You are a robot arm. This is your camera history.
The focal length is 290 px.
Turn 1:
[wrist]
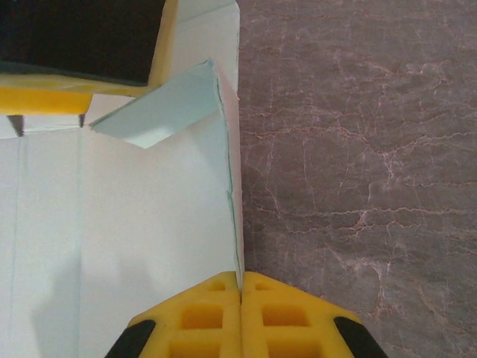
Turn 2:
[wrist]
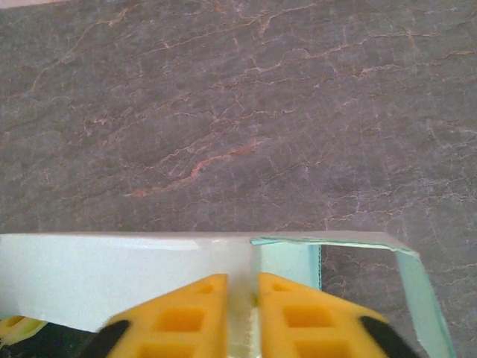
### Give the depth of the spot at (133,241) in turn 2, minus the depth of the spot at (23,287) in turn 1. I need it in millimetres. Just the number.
-38

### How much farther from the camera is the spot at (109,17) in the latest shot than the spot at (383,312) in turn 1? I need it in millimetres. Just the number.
291

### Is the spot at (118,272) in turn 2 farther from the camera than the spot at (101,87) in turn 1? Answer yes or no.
Yes.

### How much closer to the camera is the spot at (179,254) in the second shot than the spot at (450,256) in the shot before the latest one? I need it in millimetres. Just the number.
55

